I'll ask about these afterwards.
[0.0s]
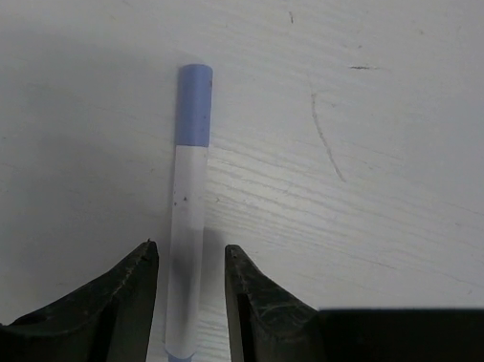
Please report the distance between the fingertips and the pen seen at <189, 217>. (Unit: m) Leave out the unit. 0.014
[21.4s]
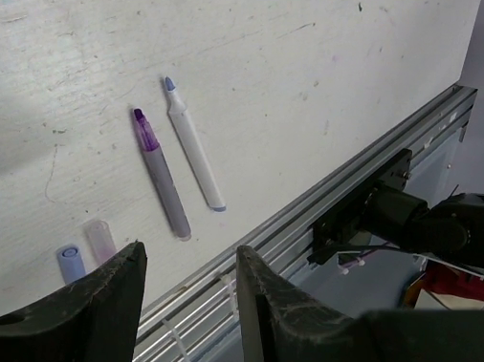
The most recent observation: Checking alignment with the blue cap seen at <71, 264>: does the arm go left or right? left
